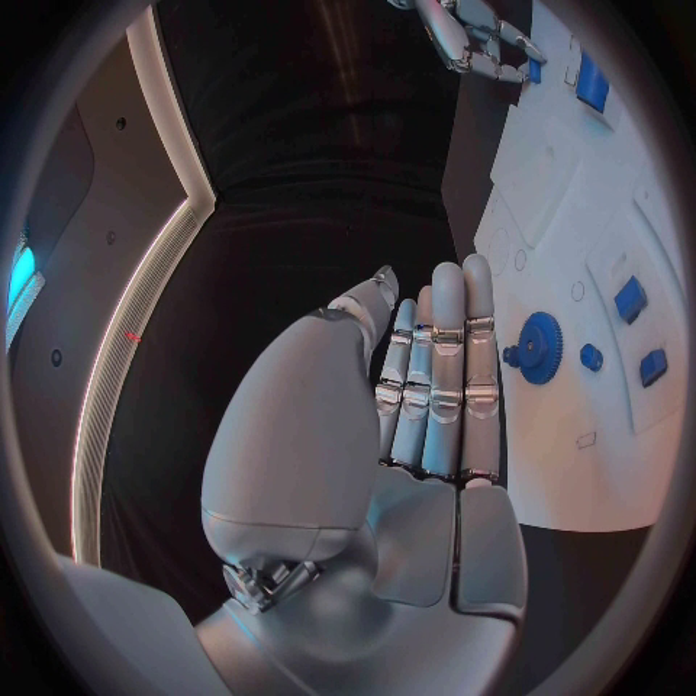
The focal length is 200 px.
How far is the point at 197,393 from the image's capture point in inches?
26.03

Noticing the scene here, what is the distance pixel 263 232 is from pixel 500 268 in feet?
3.379

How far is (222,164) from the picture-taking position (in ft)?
3.531

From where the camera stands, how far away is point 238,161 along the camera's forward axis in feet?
3.408

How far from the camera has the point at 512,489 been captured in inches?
6.21

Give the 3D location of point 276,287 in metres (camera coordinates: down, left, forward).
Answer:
(-0.199, 0.304, 0.755)

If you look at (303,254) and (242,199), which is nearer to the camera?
(303,254)

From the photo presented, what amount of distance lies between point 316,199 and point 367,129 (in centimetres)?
40.5

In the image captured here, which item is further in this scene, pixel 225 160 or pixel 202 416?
pixel 225 160

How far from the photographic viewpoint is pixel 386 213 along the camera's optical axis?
31.64 inches

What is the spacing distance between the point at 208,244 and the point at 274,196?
505mm

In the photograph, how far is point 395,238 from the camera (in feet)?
2.462

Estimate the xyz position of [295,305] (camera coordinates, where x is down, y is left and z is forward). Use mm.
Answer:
(-130, 208, 712)

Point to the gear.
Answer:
(540, 347)

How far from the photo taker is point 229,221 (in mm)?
1032

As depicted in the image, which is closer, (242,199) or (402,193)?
(402,193)

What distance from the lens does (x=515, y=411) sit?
18.2 cm

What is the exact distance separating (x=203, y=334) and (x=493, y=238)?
1.041m
